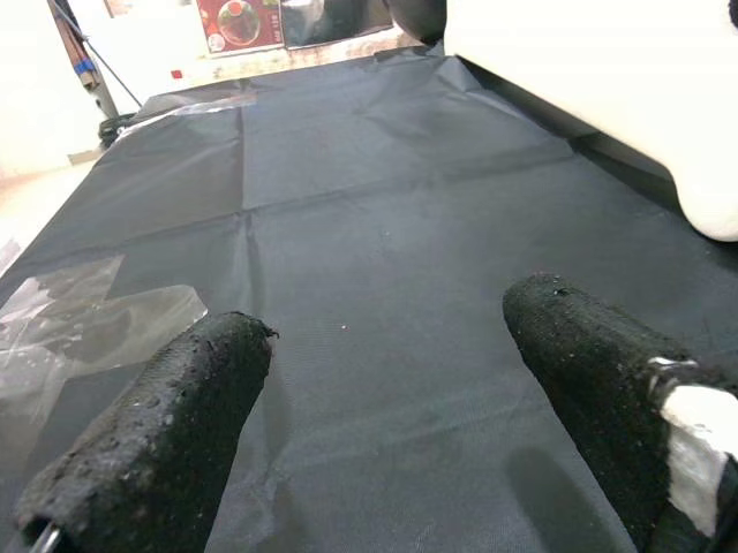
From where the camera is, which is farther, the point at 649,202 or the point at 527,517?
the point at 649,202

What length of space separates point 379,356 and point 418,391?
0.078ft

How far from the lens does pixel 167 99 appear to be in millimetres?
693

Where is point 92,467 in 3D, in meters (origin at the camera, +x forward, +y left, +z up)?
(0.056, 0.034, -0.023)

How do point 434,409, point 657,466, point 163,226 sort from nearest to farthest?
point 657,466 < point 434,409 < point 163,226

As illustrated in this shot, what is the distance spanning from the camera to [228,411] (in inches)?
3.13

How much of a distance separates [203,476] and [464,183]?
27.2 cm

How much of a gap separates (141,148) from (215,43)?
29.19 inches

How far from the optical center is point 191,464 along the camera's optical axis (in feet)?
0.219

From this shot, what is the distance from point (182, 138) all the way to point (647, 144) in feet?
1.404

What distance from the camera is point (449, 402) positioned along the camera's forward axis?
0.164 metres

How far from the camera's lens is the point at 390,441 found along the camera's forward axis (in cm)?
15.4

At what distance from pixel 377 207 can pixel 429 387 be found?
0.152 meters

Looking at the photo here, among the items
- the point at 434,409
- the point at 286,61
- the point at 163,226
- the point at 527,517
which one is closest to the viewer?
the point at 527,517

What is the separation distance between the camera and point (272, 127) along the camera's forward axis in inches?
19.00

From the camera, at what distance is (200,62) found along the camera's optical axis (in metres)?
1.075

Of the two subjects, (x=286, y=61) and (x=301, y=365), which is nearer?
(x=301, y=365)

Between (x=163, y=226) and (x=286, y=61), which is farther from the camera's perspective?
(x=286, y=61)

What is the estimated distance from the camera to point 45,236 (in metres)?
0.327

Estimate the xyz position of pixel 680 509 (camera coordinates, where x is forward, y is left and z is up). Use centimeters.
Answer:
(6.0, -3.9, -3.0)

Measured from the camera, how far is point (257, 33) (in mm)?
1092

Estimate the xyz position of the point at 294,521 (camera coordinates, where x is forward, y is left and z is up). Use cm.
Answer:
(13.5, 2.3, -7.1)

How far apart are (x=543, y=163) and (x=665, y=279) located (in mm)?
145
